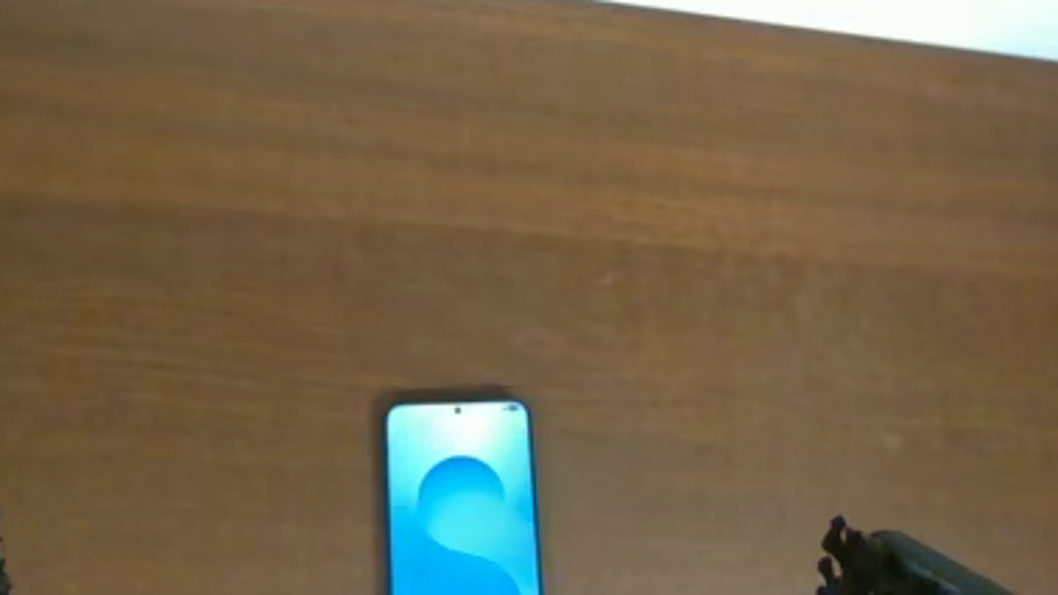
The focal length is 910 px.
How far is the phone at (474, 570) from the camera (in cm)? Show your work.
Real span: about 7.4 cm
Opposite edges: (388, 575), (539, 568)
Span in pixels = sqrt((539 - 388)^2 + (575 - 568)^2) = 151 px
Distance = focal length * real span / span in pixels = 910 * 7.4 / 151 = 44.6 cm
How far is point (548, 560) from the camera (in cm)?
45.7
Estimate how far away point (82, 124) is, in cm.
47.4
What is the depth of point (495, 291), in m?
0.489
